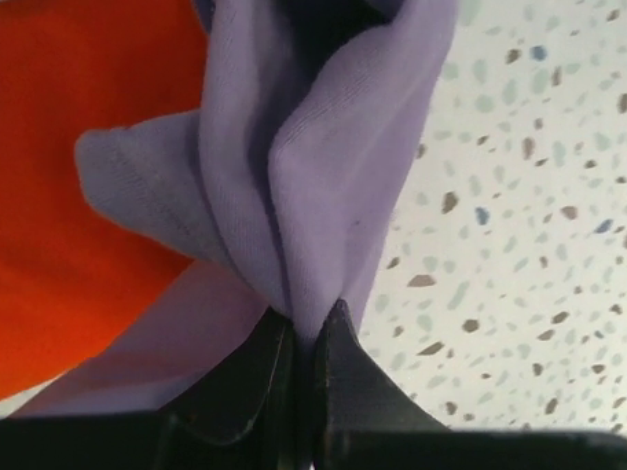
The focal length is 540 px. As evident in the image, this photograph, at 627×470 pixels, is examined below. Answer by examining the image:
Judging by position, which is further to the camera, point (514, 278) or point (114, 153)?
point (514, 278)

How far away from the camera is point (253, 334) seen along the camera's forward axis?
4.31 inches

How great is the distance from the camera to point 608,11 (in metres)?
0.45

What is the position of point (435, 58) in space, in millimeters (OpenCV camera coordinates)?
(30, -44, 130)

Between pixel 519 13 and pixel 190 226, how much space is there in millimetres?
387

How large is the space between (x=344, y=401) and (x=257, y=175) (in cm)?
6.1

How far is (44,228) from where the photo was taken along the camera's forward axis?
0.25m

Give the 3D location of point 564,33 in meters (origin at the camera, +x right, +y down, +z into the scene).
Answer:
(0.213, -0.171, 0.437)

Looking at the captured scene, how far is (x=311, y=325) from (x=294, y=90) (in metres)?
0.06

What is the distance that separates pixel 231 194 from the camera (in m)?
0.12

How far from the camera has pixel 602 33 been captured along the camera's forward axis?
1.477 feet

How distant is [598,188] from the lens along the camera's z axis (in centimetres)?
50.7

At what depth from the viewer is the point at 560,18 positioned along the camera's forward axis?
0.43m

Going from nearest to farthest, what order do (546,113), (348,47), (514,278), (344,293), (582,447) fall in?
(582,447) < (348,47) < (344,293) < (546,113) < (514,278)

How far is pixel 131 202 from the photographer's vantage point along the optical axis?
5.35 inches

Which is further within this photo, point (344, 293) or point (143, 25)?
point (143, 25)

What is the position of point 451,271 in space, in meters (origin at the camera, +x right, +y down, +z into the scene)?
(0.124, 0.033, 0.478)

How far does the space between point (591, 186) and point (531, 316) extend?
142mm

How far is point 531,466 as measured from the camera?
0.03 metres

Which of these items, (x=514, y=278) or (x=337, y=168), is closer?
(x=337, y=168)

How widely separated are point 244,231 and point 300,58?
4.6 cm

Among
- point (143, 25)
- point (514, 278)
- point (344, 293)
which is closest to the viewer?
point (344, 293)
